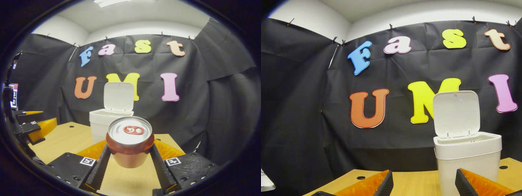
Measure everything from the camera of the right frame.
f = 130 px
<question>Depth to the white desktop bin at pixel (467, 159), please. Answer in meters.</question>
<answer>0.232 m</answer>
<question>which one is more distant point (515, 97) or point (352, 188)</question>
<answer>point (515, 97)</answer>
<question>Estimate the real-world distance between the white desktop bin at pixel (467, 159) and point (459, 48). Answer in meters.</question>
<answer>0.894 m</answer>
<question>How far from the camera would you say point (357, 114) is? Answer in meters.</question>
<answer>0.853 m</answer>
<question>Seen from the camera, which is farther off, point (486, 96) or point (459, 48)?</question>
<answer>point (459, 48)</answer>
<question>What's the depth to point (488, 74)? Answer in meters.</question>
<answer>0.686 m</answer>
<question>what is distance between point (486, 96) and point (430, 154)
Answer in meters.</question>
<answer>0.539 m</answer>
